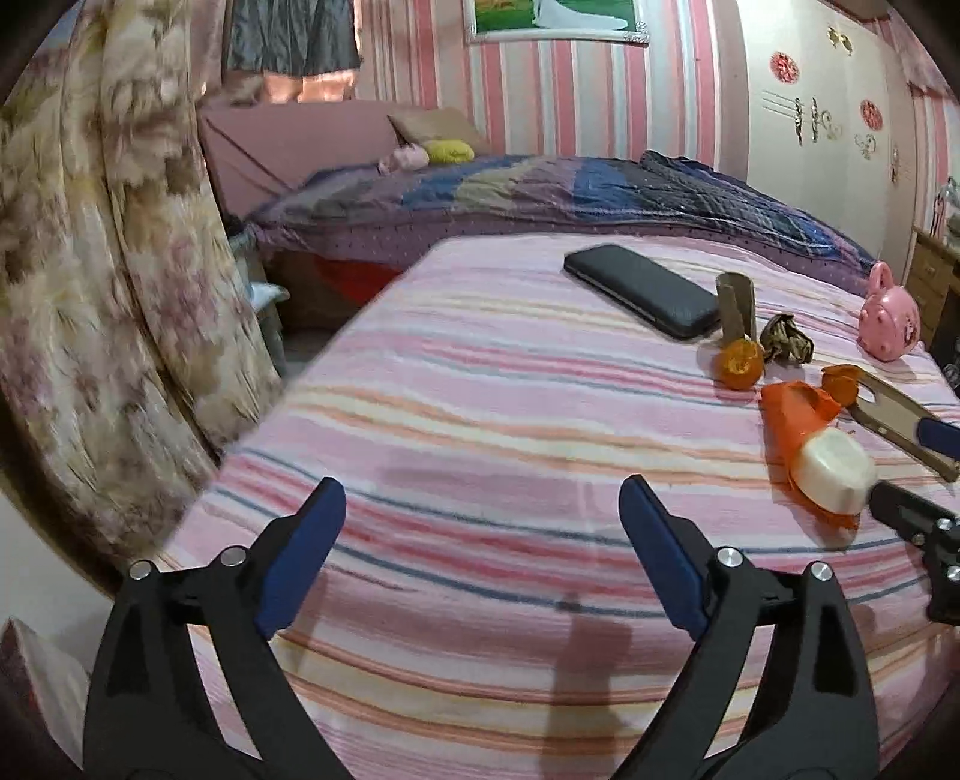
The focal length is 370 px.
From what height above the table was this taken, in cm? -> 13.8 cm
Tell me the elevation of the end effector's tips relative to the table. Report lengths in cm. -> 3.0 cm
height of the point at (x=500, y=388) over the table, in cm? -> 0.0 cm
